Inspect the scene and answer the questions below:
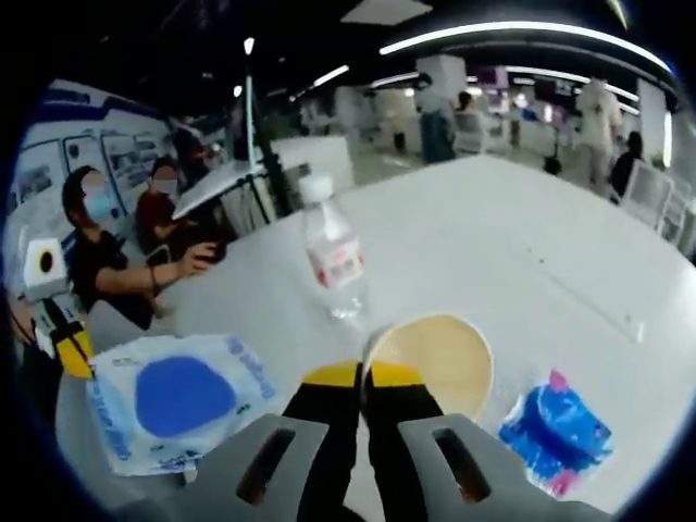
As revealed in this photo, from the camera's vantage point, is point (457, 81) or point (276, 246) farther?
point (457, 81)

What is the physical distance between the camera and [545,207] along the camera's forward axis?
1.413 ft

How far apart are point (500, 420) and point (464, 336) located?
5.81 inches

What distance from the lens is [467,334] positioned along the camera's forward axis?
0.332 ft

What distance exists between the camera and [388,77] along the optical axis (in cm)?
367.7

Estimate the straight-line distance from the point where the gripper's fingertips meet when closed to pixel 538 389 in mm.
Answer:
153

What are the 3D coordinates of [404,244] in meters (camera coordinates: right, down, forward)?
(0.077, -0.029, 0.398)

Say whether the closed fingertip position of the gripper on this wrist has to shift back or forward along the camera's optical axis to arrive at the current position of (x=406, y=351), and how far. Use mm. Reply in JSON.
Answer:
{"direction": "back", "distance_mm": 28}

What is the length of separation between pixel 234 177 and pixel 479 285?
576mm

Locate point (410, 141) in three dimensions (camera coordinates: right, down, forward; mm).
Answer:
(896, -2110, 3660)

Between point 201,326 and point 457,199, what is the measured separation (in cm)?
59.7

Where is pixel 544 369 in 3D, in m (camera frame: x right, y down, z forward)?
(0.202, 0.119, 0.171)

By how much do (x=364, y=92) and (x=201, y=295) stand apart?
506.9 cm

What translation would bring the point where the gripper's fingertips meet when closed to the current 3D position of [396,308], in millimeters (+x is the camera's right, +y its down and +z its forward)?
(35, 6, 162)

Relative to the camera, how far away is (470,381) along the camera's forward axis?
0.097 meters

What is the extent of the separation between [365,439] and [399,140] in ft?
14.776

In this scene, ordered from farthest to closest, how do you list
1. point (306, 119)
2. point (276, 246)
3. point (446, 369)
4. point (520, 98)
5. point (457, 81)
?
point (306, 119), point (457, 81), point (520, 98), point (276, 246), point (446, 369)

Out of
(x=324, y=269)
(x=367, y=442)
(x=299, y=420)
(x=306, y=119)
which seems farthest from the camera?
(x=306, y=119)

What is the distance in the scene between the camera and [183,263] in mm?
430

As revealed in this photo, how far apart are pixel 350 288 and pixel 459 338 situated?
0.165 metres

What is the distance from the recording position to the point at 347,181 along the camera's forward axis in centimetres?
202.7

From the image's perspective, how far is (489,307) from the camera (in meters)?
0.259

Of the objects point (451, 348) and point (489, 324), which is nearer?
point (451, 348)

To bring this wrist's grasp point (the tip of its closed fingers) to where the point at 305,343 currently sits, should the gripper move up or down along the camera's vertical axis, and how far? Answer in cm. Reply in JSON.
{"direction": "down", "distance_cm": 4.7}

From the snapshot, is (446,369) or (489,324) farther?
(489,324)

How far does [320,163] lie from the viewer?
6.039 ft

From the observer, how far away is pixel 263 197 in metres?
1.700
